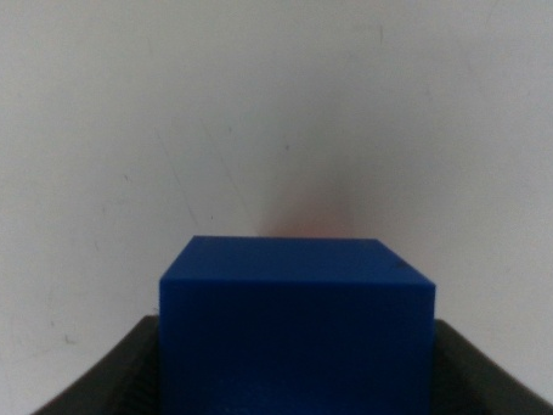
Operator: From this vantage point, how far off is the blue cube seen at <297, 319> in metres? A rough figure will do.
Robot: 0.11 m
